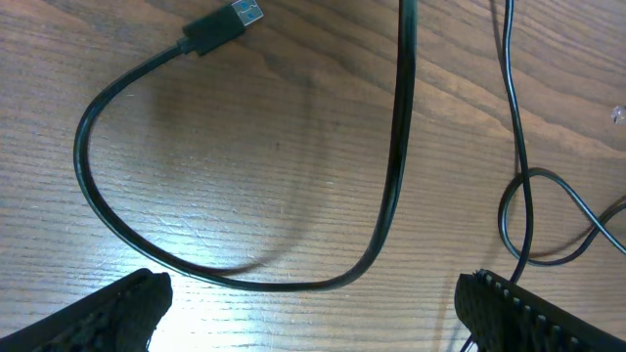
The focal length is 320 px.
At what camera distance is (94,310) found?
6.9 centimetres

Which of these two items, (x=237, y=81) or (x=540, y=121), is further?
(x=540, y=121)

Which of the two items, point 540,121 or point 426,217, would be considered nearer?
point 426,217

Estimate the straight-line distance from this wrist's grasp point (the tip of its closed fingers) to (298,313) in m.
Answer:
0.11

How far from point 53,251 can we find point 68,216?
0.02m

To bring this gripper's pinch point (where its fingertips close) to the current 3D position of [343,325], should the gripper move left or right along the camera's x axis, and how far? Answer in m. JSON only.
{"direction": "right", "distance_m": 0.019}

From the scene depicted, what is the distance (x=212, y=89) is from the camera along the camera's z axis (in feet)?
0.54

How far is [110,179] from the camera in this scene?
15.4 cm

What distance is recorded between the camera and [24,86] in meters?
0.14

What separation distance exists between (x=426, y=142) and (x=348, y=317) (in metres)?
0.13

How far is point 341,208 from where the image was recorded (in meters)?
0.20

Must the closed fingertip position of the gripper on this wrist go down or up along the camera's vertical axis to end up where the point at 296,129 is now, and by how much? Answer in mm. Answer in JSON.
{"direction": "up", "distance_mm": 61}

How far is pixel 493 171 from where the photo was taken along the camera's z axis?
0.24 meters

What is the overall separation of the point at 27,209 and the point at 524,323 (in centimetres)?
19.5

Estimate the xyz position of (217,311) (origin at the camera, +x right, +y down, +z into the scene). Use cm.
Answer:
(-5.6, 7.7, 17.9)

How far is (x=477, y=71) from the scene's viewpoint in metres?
0.22

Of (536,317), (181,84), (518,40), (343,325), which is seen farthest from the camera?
(518,40)

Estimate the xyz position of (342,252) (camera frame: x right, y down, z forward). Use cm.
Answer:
(1.7, 4.9, 20.2)

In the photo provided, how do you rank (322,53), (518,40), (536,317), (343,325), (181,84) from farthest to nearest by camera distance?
(518,40) > (343,325) > (322,53) > (181,84) > (536,317)

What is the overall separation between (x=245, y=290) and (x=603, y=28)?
1.144 ft

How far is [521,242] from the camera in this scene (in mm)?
259

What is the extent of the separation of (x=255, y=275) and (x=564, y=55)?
0.946 ft

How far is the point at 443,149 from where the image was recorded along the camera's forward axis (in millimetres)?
220

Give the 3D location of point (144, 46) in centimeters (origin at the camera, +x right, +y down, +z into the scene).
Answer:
(-8.3, -6.3, 15.2)

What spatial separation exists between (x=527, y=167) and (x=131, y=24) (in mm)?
279

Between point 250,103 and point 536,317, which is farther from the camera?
point 250,103

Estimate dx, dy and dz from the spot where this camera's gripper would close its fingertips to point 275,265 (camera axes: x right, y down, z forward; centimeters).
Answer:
(-2.3, 1.9, 9.3)
